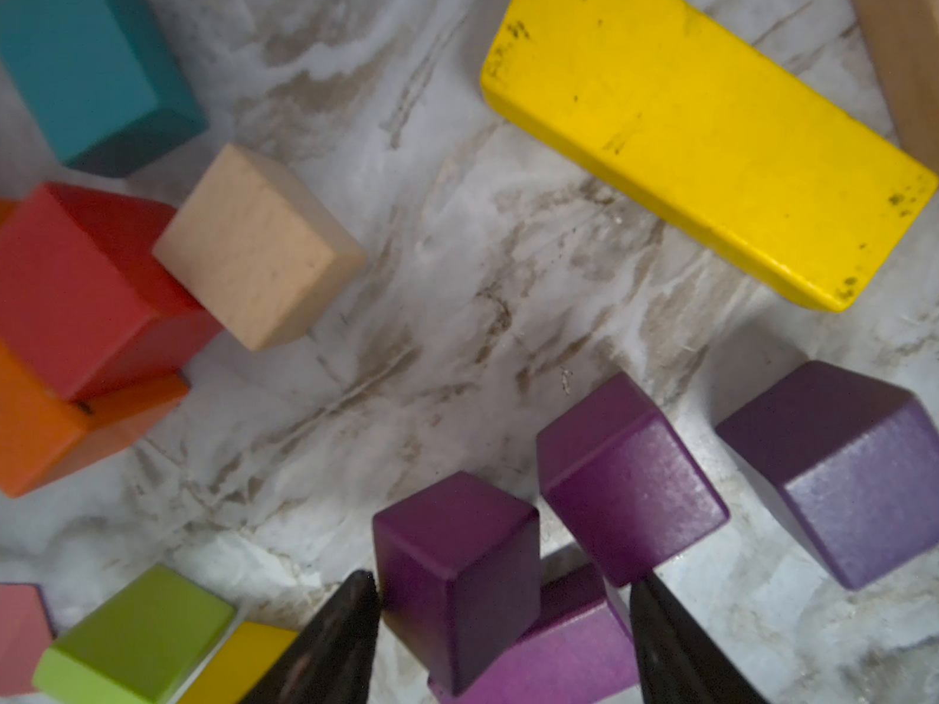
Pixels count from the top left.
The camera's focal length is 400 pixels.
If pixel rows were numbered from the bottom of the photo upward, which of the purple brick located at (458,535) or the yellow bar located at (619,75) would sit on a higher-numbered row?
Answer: the yellow bar
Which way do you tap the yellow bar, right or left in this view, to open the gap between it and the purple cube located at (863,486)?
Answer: left
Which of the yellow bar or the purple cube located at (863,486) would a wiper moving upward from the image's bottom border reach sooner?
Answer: the purple cube
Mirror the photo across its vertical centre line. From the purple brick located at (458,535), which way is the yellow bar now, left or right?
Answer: left
